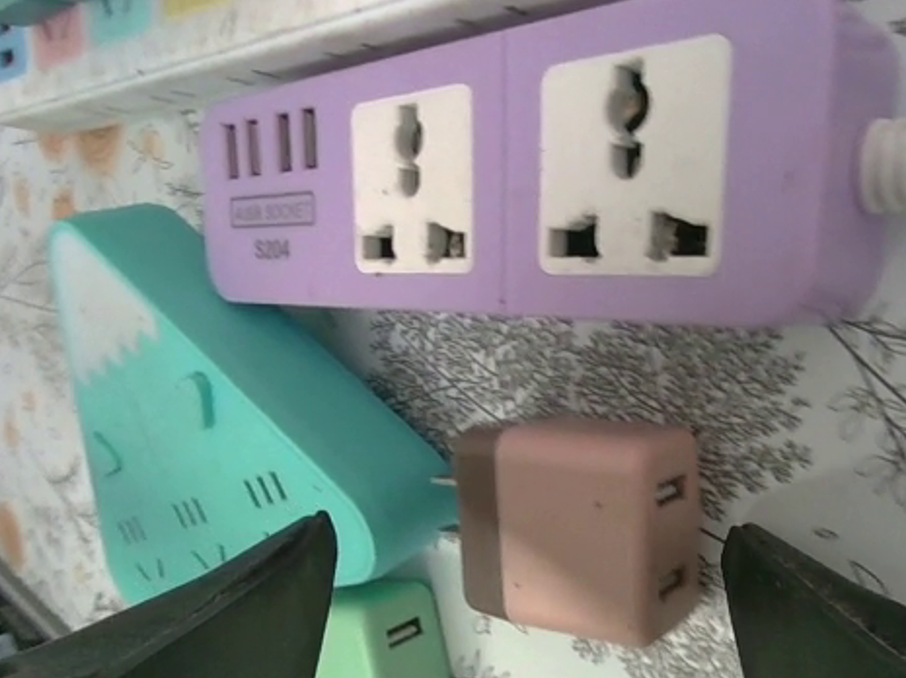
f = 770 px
Operator: Select the object farther from the gripper's fingertips: the long white power strip at 168,43 or the purple power strip at 774,250.
Options: the long white power strip | the purple power strip
Robot: the long white power strip
Operator: How far should the purple power strip at 774,250 move left/right, up/down and forward/back, in the camera's frame, to reach where the small brown cube-shaped charger plug at 579,507 is?
Options: 0.03 m to the left, 0.04 m up and 0.04 m forward | 0.03 m to the right, 0.04 m down and 0.04 m forward | 0.03 m to the right, 0.04 m up and 0.04 m forward | 0.03 m to the left, 0.04 m down and 0.04 m forward
Robot: 0.03 m to the left, 0.04 m down and 0.04 m forward
